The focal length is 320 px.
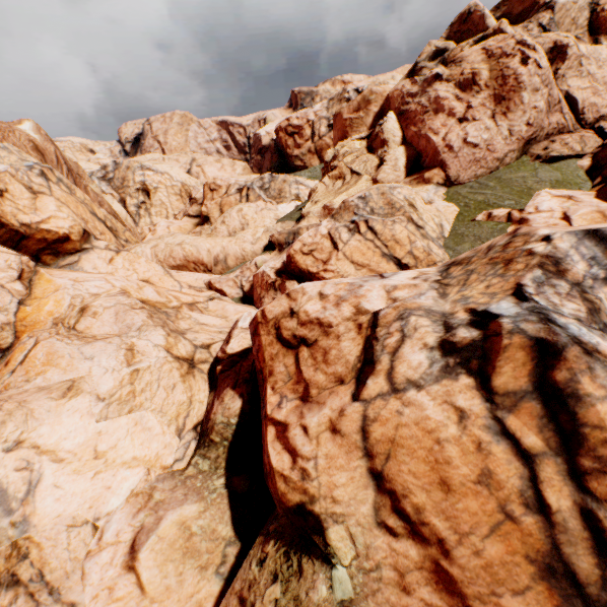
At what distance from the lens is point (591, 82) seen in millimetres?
15389

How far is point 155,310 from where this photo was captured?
39.8ft

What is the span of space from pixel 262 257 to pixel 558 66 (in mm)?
16440

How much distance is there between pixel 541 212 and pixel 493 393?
10.5 metres

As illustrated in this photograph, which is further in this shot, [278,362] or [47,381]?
[47,381]

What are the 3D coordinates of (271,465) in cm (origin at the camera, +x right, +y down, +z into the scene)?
(-62, 312, 620)

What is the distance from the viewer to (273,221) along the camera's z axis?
19.9m

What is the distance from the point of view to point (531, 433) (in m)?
4.53

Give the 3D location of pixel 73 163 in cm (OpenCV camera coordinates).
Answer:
(-1830, -1108, 2549)

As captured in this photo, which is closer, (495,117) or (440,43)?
(495,117)

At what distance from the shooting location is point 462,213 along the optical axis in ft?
46.1

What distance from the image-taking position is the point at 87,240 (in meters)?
14.4

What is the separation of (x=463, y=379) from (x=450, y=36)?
23.0 m

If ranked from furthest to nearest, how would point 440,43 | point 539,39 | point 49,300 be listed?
point 440,43
point 539,39
point 49,300

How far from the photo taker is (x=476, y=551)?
14.8 ft

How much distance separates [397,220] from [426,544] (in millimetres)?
10281

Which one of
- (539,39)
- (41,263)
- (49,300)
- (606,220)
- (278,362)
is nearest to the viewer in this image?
(278,362)

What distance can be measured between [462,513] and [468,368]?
6.69 ft

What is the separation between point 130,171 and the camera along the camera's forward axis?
47.6 metres

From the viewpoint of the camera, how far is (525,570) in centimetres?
423

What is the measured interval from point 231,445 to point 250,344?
312 cm

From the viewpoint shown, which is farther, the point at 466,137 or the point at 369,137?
the point at 369,137

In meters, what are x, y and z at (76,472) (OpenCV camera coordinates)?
(-5.29, 3.94, 7.38)
